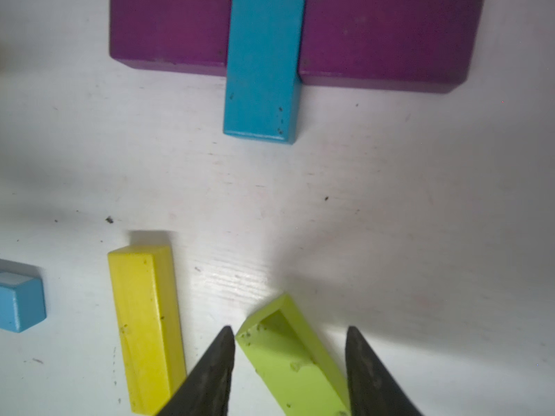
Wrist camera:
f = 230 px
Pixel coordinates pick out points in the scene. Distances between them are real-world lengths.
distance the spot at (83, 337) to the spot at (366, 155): 20 cm
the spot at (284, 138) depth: 10 cm
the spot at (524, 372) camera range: 10 cm
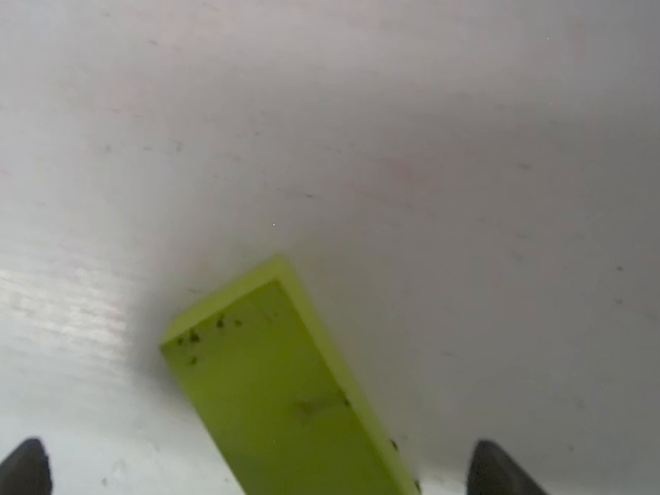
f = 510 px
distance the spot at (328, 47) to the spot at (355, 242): 4 cm
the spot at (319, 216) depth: 11 cm
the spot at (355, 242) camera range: 12 cm
